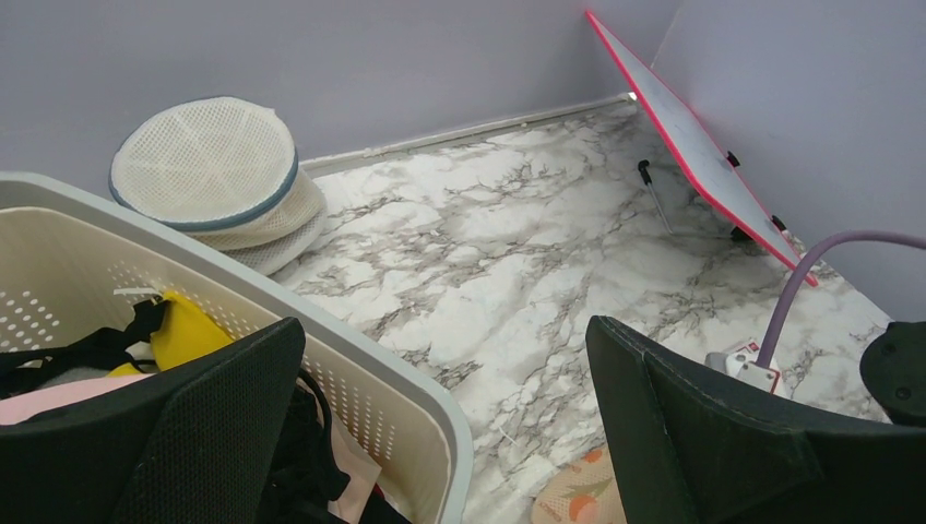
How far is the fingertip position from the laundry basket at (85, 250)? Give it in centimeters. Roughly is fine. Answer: Approximately 33 cm
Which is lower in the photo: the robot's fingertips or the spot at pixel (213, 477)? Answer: The spot at pixel (213, 477)
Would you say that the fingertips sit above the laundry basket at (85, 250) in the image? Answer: No
